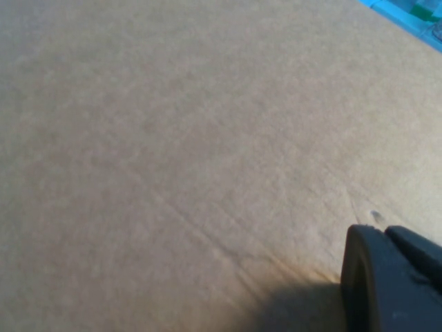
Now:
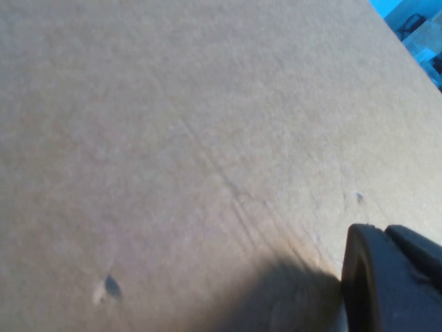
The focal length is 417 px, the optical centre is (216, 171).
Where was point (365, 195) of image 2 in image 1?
[382, 210]
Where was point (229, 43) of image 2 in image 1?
[204, 107]
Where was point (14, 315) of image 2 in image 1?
out of view
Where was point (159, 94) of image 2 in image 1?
[142, 188]
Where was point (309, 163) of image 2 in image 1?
[311, 199]
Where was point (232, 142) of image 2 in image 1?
[224, 208]
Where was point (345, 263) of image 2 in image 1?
on the gripper
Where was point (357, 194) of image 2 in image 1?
[372, 212]
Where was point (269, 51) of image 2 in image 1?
[247, 97]
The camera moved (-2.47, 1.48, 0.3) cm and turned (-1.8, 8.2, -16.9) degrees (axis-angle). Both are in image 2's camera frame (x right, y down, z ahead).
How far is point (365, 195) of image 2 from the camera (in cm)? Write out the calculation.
In image 1: (382, 210)
Lens distortion: small
Corrected for the turn = (382, 210) rotated by (1.8, -8.2, 16.9) degrees = (301, 232)
Parallax in x = 301 - 365 = -64 px
Pixels from centre = 301 - 216 = 85 px
Depth = (focal length * move right - pixels from centre * move ahead) / parallax = (417 * (-2.47) - 85 * 0.3) / (-64) = (-1029.99 - 25.5) / (-64) = -1055.49 / (-64) = 16.5 cm
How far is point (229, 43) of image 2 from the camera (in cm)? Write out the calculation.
In image 1: (204, 107)
Lens distortion: small
Corrected for the turn = (204, 107) rotated by (1.8, -8.2, 16.9) degrees = (166, 83)
Parallax in x = 166 - 229 = -63 px
Pixels from centre = 166 - 216 = -50 px
Depth = (focal length * move right - pixels from centre * move ahead) / parallax = (417 * (-2.47) - (-50) * 0.3) / (-63) = (-1029.99 - (-15)) / (-63) = -1014.99 / (-63) = 16.1 cm
